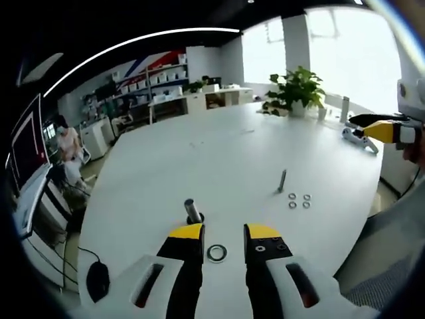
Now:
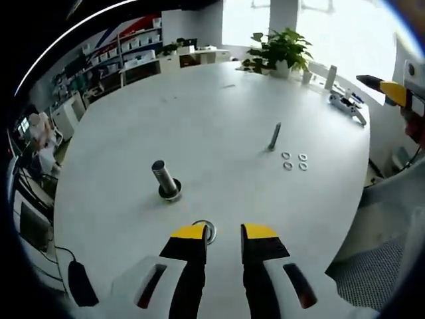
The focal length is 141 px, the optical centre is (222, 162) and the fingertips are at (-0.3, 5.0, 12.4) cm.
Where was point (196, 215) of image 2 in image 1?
[214, 240]
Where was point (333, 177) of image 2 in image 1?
[334, 212]
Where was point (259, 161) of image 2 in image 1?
[269, 200]
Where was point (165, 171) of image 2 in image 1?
[193, 207]
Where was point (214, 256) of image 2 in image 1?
[223, 270]
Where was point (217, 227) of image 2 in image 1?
[229, 249]
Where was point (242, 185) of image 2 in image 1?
[253, 220]
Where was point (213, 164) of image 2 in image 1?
[231, 202]
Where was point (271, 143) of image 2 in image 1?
[280, 186]
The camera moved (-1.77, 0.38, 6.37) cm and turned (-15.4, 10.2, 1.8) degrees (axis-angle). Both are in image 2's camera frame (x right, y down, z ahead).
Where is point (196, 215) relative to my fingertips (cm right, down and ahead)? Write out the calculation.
Same point in image 1: (214, 240)
Lens distortion: too large to triangulate
Depth by eye ≈ 18.1 cm
Right of the camera ≈ -3.6 cm
Down from the camera ≈ 7.2 cm
From the fingertips = (right, down, depth) - fingertips = (-3.6, 7.2, 18.1) - (-0.3, 5.0, 12.4) = (-3.3, 2.2, 5.7) cm
Between the fingers? no
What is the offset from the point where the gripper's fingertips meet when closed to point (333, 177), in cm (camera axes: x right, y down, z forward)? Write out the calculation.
Same point in image 1: (334, 212)
Lens distortion: too large to triangulate
Depth by eye ≈ 22.5 cm
Right of the camera ≈ 23.0 cm
Down from the camera ≈ 3.0 cm
From the fingertips = (right, down, depth) - fingertips = (23.0, 3.0, 22.5) - (-0.3, 5.0, 12.4) = (23.3, -2.0, 10.1) cm
Between the fingers? no
